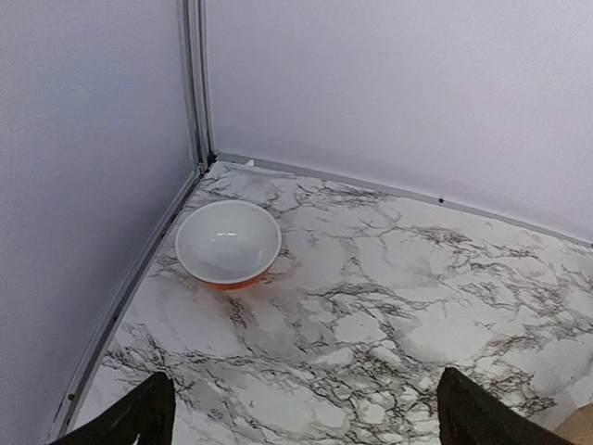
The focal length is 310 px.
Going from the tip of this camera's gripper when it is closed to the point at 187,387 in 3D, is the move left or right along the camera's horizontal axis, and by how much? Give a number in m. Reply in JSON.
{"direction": "left", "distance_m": 0.116}

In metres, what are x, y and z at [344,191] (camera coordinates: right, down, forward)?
(0.066, -0.059, 0.490)

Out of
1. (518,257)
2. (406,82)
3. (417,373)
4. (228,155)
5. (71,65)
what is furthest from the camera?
(228,155)

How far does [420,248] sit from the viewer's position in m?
0.42

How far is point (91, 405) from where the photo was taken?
0.24 m

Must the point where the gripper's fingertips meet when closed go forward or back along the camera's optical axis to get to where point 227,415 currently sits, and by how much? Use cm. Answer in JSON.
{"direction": "forward", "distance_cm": 16.7}

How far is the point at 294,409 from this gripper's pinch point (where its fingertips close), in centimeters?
21.6

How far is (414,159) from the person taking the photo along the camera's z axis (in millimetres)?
484

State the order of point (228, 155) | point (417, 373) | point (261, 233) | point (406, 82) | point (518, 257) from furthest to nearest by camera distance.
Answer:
point (228, 155)
point (518, 257)
point (406, 82)
point (261, 233)
point (417, 373)

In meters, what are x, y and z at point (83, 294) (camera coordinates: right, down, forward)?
(-0.261, 0.078, 0.307)

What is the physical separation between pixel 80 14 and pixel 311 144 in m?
0.39

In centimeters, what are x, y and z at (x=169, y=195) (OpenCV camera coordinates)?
(-21.9, -5.5, 48.3)

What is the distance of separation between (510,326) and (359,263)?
0.23 metres

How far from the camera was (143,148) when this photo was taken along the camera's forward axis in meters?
0.38

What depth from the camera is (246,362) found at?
0.985ft

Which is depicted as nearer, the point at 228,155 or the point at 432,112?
the point at 432,112

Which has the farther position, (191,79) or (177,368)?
(191,79)

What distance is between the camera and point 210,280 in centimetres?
29.8

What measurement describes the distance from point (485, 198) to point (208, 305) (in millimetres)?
487

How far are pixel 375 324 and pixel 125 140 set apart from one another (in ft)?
1.24

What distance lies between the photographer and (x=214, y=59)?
0.43 m

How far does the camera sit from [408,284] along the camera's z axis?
0.38 metres

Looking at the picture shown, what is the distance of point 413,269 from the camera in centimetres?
39.8

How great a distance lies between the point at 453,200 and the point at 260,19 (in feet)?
1.44

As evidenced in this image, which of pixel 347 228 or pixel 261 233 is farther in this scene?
pixel 347 228

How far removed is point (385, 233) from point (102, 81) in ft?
1.36

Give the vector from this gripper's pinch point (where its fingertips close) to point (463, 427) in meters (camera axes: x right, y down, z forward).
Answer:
(0.048, 0.007, -0.020)
